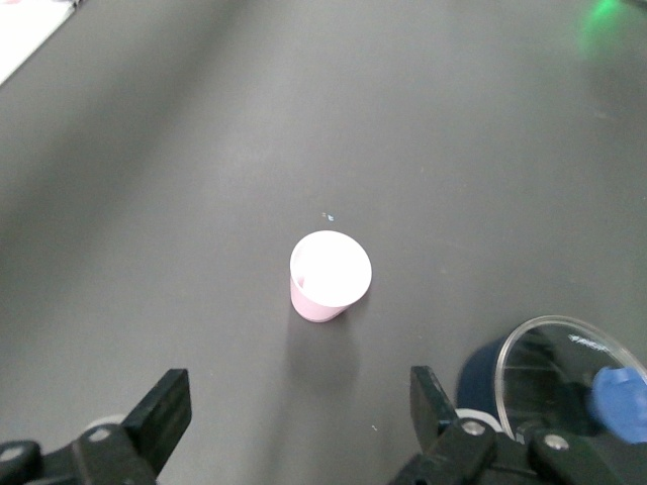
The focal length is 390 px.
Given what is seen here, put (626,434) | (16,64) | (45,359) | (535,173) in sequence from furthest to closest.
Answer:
(535,173) > (16,64) > (45,359) > (626,434)

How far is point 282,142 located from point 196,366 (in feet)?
0.99

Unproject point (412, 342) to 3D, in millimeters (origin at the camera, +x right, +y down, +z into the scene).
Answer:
(94, 105, 429)

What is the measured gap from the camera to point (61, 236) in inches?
16.00

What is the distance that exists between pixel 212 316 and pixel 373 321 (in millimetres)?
171

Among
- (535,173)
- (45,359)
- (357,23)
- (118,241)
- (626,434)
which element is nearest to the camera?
(626,434)

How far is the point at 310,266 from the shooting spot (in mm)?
395

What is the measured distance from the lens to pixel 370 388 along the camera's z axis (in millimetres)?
397

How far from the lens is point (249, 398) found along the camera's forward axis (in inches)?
14.57

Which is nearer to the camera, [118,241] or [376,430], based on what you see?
[376,430]

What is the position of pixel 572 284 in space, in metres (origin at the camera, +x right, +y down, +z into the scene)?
(0.322, 0.050, 0.510)

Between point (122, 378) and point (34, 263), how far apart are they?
0.498 ft

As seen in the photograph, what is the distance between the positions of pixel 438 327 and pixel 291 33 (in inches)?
20.18

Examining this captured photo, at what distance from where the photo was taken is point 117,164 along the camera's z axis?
1.507 feet

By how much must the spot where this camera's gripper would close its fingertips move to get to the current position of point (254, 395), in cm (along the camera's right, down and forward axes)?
(-5.9, 8.0, 20.8)

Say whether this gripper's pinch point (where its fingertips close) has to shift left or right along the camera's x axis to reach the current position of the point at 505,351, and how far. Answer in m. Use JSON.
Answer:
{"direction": "right", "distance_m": 0.171}

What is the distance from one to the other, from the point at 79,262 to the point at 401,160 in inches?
16.31

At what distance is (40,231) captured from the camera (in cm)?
40.5

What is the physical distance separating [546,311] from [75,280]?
534 millimetres

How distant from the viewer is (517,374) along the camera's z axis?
36.3cm

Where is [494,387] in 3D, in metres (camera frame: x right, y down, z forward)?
(0.151, 0.127, 0.350)

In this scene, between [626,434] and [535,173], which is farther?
[535,173]

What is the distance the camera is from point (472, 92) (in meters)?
0.66

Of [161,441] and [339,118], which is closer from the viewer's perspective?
[161,441]

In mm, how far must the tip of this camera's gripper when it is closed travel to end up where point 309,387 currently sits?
234

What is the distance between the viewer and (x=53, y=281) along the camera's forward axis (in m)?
0.38

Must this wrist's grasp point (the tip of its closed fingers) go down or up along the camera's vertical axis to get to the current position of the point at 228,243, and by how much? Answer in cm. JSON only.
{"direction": "up", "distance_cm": 6.6}
